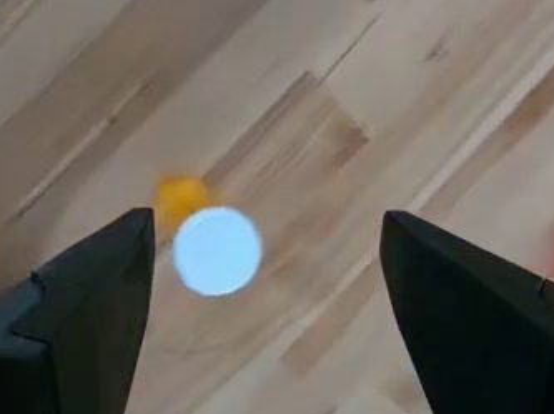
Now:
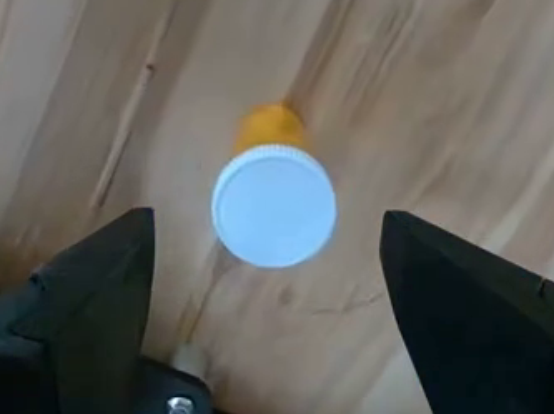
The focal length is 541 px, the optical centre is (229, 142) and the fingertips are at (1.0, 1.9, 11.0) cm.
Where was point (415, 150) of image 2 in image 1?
[277, 241]
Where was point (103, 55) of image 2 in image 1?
[77, 97]
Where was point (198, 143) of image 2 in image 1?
[124, 192]
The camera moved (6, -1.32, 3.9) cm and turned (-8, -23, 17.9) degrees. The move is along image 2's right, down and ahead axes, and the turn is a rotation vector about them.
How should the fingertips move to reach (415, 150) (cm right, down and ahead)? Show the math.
Match in image 1: (277, 241)
Lens distortion: small
Corrected for the turn = (277, 241) rotated by (8, 23, -17.9) degrees = (533, 114)
Parallax in x = 533 - 415 = 118 px
Pixels from centre = 533 - 229 = 304 px
Depth = (focal length * move right - pixels from centre * move ahead) / parallax = (541 * 6 - 304 * 3.9) / 118 = (3246 - 1185.6) / 118 = 2060.4 / 118 = 17.5 cm
Right of the camera = (x - centre x) * depth / focal length = (415 - 229) * 17.5 / 541 = 6.0 cm
Down from the camera = (y - centre y) * depth / focal length = (150 - 142) * 17.5 / 541 = 0.3 cm
From the fingertips = (right, down, depth) - fingertips = (6.0, 0.3, 17.5) - (1.0, 1.9, 11.0) = (5.0, -1.6, 6.5) cm
Between the fingers? no
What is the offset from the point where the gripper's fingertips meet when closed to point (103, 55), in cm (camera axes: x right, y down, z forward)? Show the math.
Match in image 1: (77, 97)
Lens distortion: small
Corrected for the turn = (77, 97) rotated by (8, 23, -17.9) degrees = (276, 38)
Parallax in x = 276 - 103 = 173 px
Pixels from centre = 276 - 229 = 47 px
Depth = (focal length * move right - pixels from centre * move ahead) / parallax = (541 * 6 - 47 * 3.9) / 173 = (3246 - 183.3) / 173 = 3062.7 / 173 = 17.7 cm
Right of the camera = (x - centre x) * depth / focal length = (103 - 229) * 17.7 / 541 = -4.1 cm
Down from the camera = (y - centre y) * depth / focal length = (55 - 142) * 17.7 / 541 = -2.8 cm
From the fingertips = (right, down, depth) - fingertips = (-4.1, -2.8, 17.7) - (1.0, 1.9, 11.0) = (-5.1, -4.7, 6.7) cm
Between the fingers? no
